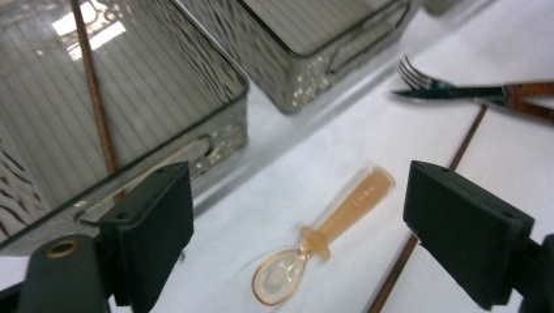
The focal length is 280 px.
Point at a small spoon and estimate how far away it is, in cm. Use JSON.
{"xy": [277, 275], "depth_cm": 19.8}
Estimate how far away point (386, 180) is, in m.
0.210
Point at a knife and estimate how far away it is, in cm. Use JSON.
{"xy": [506, 95], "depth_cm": 25.0}
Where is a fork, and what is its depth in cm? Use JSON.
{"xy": [416, 78], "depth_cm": 26.0}
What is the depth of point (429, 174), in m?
0.085
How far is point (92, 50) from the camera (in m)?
0.251
